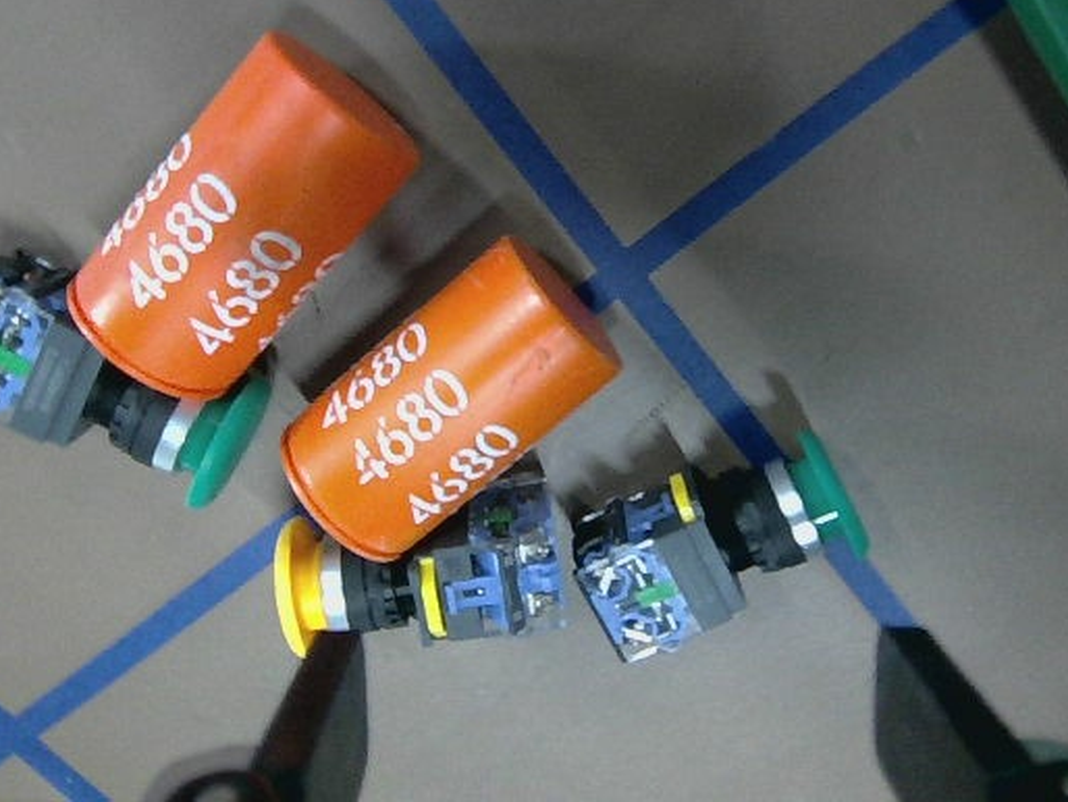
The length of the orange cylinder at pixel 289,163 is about 9 cm.
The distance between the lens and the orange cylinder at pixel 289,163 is 21 cm.
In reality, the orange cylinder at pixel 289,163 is 4 cm wide.
